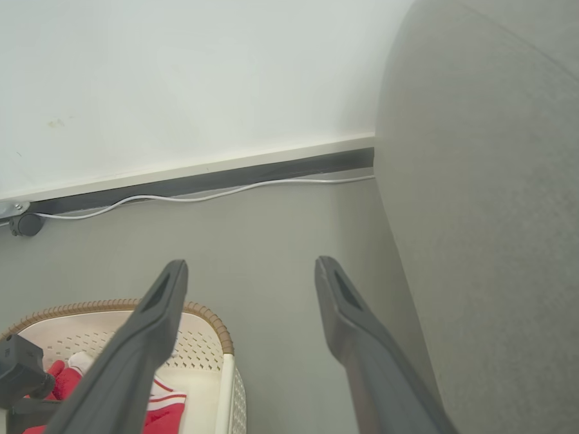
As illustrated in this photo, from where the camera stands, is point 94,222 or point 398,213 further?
point 94,222

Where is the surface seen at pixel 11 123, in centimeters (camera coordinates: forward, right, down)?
(56.1, -54.7, -18.7)

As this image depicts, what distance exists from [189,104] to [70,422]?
588mm

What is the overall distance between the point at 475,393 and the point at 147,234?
1.954ft

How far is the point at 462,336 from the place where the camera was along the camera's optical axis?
225 millimetres

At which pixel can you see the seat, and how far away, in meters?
[511, 239], 0.174 meters

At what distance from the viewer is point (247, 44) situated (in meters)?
0.504

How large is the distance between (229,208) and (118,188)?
0.896 feet

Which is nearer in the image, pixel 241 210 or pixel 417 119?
pixel 417 119

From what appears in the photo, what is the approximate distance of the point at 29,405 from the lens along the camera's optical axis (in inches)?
10.01

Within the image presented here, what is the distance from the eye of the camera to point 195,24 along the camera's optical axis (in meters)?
0.477

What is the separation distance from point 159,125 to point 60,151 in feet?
0.767

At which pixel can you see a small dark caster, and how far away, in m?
(26, 225), 0.671 m

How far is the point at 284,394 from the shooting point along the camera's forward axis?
389 mm

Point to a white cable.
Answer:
[194,199]

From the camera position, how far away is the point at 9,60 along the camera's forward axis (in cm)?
48.1

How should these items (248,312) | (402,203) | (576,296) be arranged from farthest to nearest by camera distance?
(248,312), (402,203), (576,296)

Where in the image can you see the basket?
(195, 313)

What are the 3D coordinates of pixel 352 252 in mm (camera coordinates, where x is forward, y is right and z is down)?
(535, 100, 57)

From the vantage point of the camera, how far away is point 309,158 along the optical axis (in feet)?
2.151

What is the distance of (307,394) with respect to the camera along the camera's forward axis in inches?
15.21
